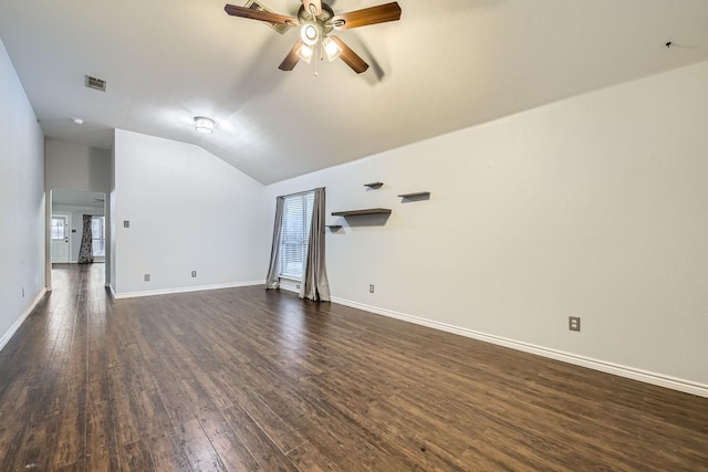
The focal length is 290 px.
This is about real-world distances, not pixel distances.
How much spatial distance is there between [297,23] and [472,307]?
10.2 ft

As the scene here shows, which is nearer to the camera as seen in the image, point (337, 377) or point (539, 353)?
point (337, 377)

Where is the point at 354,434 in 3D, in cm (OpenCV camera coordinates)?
(0, 111, 163)

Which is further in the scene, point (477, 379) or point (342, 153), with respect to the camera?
point (342, 153)

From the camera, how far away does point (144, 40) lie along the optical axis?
9.32 feet

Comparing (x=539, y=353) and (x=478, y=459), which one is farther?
(x=539, y=353)

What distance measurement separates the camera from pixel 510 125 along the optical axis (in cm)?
300

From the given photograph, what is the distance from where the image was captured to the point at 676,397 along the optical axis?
2.05 metres

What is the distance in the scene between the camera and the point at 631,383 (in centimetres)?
226

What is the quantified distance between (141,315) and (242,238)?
2.81m

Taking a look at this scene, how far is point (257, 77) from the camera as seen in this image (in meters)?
3.34

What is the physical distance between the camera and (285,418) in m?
1.79

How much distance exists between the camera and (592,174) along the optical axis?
8.31 feet

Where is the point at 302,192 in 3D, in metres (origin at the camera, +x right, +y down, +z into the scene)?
(-1.01, -0.85, 5.77)

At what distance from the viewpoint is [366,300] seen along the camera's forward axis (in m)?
4.48

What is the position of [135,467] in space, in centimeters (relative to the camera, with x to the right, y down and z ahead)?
(-103, 109, 138)

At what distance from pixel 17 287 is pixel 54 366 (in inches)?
72.3

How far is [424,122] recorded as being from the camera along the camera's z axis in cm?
342

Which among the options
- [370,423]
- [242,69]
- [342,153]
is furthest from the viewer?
[342,153]

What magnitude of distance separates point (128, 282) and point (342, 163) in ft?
14.1

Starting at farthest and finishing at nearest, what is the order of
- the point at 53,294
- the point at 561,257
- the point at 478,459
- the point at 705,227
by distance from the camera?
the point at 53,294 → the point at 561,257 → the point at 705,227 → the point at 478,459

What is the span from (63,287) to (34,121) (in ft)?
12.0

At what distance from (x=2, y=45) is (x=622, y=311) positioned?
604cm
